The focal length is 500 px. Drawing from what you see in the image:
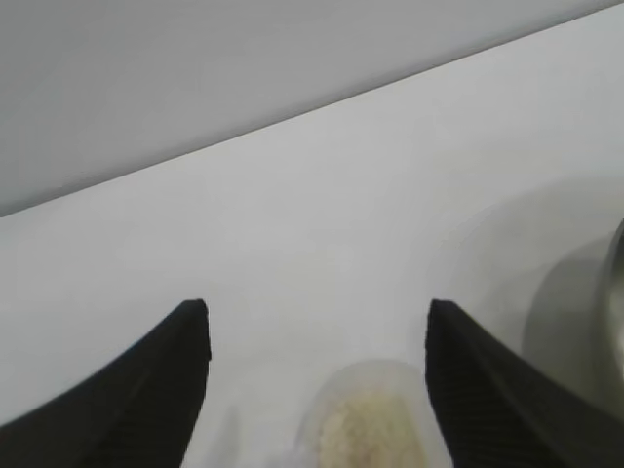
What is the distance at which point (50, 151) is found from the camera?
0.366 metres

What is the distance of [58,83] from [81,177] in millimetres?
88

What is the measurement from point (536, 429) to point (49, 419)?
0.069 metres

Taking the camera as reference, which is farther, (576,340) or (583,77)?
(583,77)

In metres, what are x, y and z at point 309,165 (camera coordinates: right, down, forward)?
(-0.009, -0.044, 0.388)

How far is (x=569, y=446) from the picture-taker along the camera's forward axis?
6.7 centimetres

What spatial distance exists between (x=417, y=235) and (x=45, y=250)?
0.857 feet

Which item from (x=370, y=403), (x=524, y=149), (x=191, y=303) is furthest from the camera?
(x=524, y=149)

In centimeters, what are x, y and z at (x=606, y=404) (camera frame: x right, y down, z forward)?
(15.8, 10.0, 28.2)

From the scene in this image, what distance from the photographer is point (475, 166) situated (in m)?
0.380

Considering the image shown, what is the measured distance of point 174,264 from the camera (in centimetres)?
34.8

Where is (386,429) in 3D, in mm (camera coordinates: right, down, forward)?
(37, 118, 290)

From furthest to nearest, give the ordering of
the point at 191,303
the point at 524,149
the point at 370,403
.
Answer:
the point at 524,149 → the point at 370,403 → the point at 191,303

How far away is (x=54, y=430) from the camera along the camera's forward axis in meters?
0.069

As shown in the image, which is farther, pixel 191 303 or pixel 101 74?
pixel 101 74

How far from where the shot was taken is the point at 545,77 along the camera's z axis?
424 millimetres

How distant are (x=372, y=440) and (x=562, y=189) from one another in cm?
21.8

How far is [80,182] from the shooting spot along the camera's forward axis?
1.302 ft

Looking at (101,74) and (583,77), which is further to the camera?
(583,77)

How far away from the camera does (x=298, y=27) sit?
365 mm

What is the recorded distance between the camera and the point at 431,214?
1.182 ft

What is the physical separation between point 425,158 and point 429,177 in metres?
0.018

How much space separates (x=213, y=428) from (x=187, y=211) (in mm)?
153
